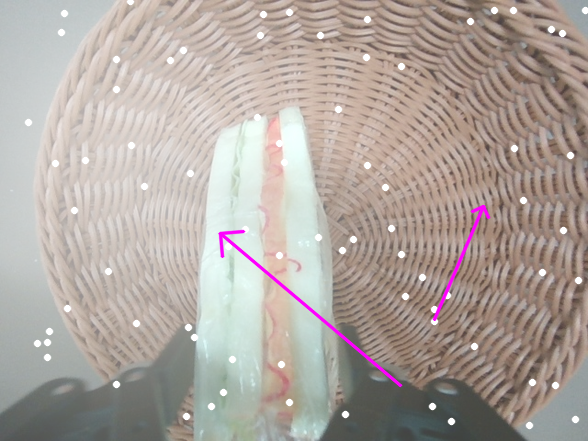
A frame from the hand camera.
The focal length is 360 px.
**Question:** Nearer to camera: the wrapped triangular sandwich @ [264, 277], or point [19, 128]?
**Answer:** the wrapped triangular sandwich @ [264, 277]

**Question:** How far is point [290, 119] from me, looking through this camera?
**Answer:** 7.0 in

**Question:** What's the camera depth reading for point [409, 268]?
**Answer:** 8.6 in

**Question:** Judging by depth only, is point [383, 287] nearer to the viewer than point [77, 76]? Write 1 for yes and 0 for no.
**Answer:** 0

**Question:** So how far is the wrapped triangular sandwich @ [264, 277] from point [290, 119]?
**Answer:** 3.3 in

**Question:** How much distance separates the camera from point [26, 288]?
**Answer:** 10.2 in

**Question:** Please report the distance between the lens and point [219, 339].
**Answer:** 5.2 in

